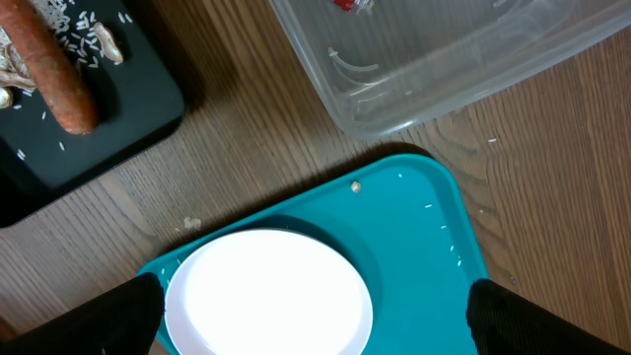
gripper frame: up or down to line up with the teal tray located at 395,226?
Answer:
Down
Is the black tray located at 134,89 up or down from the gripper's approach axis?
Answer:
Up
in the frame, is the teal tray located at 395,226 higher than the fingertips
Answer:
Yes
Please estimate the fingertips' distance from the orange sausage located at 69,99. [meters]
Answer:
Around 0.227 meters
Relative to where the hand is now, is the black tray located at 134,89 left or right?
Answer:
Left
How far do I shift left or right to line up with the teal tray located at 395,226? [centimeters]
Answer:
Right: 7.0 centimeters
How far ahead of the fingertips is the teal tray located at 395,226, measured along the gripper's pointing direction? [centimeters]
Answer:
Around 16.6 centimeters
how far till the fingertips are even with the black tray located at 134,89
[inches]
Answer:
Around 6.8 inches
